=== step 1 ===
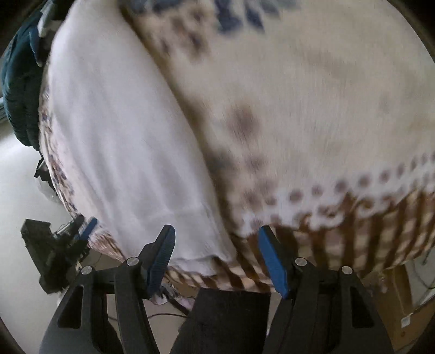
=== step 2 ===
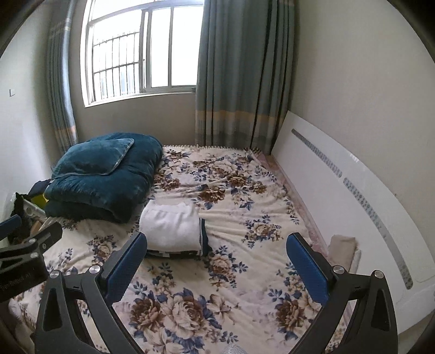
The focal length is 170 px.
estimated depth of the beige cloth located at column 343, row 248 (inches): 24.0
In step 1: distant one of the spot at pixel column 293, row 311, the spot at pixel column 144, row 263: spot at pixel column 144, row 263
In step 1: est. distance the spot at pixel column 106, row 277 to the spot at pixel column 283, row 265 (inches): 3.7
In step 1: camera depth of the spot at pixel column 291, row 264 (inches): 3.0
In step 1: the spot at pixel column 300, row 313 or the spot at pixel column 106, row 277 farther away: spot at pixel column 106, row 277
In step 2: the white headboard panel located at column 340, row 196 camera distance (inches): 29.6
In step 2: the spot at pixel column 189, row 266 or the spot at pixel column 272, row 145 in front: spot at pixel column 189, row 266
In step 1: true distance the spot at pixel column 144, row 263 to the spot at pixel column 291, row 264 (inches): 3.1
